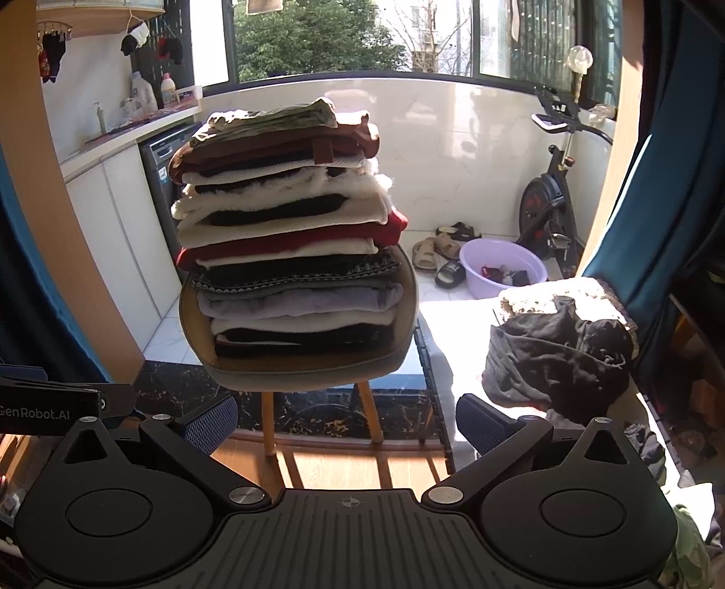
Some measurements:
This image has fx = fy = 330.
Operator: The surface at (402, 194) vs the surface at (292, 402): is the first one farther from the camera? (yes/no)
Robot: Yes.
Operator: Give the range difference of the surface at (583, 89) relative to the surface at (330, 406). Measure in metres. Just the number.
Robot: 0.23
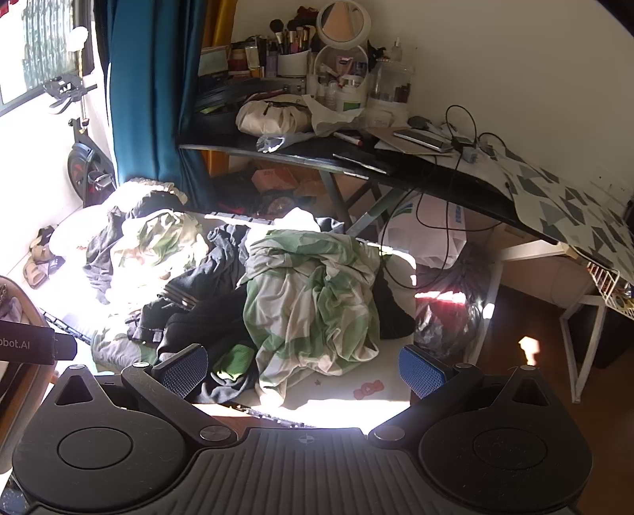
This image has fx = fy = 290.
Operator: The surface at (503, 333) vs the surface at (214, 346): is the first one farther from the camera? (yes/no)
Robot: Yes.
